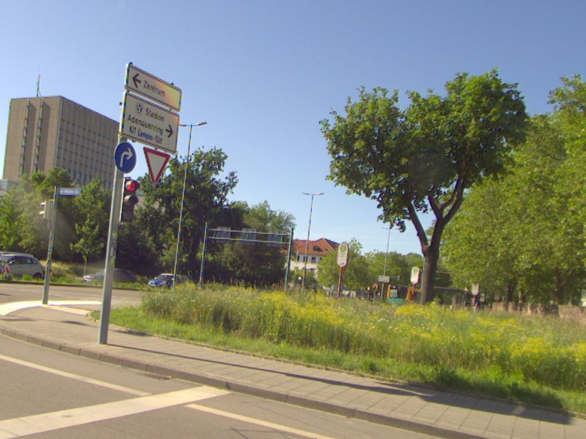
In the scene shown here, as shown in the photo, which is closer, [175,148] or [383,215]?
[175,148]

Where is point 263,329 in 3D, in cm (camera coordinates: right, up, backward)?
(-70, -245, -1444)

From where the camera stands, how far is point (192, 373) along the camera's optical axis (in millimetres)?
9774

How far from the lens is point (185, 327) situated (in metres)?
14.2

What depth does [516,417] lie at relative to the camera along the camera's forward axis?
32.2 feet

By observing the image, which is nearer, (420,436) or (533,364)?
(420,436)

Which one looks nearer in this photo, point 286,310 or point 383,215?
point 286,310

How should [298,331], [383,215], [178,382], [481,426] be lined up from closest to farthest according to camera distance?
[481,426] < [178,382] < [298,331] < [383,215]

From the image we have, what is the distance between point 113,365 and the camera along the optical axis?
10176mm

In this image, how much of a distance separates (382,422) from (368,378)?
3065 millimetres

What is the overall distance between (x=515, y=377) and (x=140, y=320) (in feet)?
26.8

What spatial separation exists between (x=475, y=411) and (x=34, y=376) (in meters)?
6.62

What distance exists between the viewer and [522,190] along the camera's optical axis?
4195 cm

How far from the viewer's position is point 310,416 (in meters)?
8.33

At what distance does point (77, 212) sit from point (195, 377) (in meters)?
70.5

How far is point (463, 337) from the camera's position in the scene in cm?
1476

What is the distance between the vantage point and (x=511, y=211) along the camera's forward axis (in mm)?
49361

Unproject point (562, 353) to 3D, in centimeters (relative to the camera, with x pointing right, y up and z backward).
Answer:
(501, -250, -1283)

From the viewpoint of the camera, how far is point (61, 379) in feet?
26.7

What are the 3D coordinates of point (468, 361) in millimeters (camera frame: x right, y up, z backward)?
(3402, -2751, -13003)

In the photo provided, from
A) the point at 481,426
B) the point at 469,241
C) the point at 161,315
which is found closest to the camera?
the point at 481,426

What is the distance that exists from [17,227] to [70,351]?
179 feet

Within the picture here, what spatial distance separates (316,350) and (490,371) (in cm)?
341
